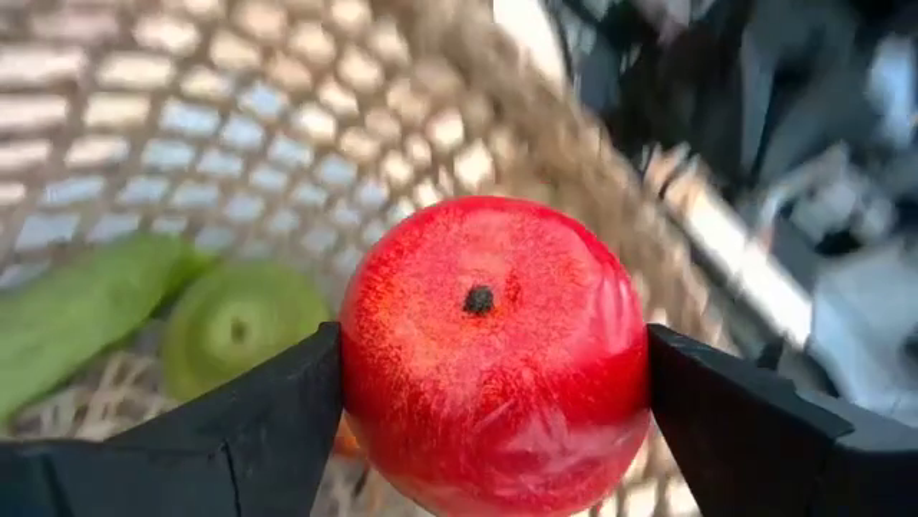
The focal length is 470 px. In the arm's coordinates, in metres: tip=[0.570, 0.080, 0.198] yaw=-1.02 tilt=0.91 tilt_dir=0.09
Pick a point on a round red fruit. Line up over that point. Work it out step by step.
Round red fruit: at (494, 352)
Going straight down, the gripper lands at: (501, 341)
Gap right in the image ~ -0.014 m
Gap up in the image ~ -0.007 m
Image right, in the arm's axes = (cos(yaw), sin(yaw)) = (cos(-1.02), sin(-1.02)) = (0.523, -0.852)
Image up, in the arm's axes = (-sin(yaw), cos(yaw)) = (0.852, 0.523)
Move = gap right * image right + gap up * image up = -0.014 * (0.523, -0.852) + (-0.007) * (0.852, 0.523) = (-0.013, 0.008) m
New position = tip + move = (0.570, 0.080) + (-0.013, 0.008) = (0.557, 0.088) m
Length of the move = sqrt((-0.013)**2 + 0.008**2) = 0.015 m
Lined up before moving (within 0.02 m)? 0.015 < 0.02, so yes
